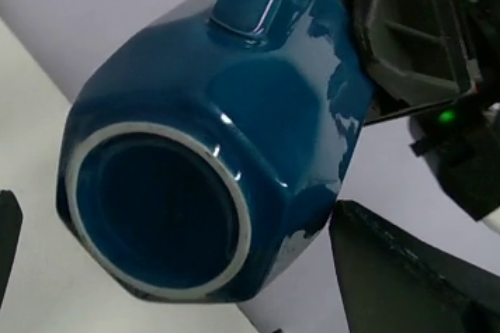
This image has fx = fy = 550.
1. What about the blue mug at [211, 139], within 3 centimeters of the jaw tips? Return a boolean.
False
